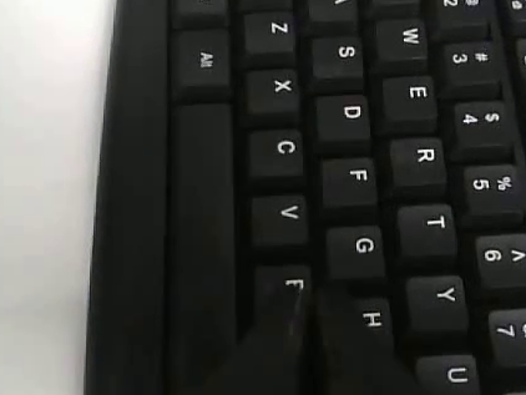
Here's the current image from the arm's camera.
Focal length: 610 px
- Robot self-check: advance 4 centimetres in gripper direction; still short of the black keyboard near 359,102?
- yes
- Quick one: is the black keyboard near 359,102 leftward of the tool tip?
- no
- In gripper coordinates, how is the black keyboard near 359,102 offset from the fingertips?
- right 1.5 centimetres, up 3.7 centimetres and forward 6.8 centimetres
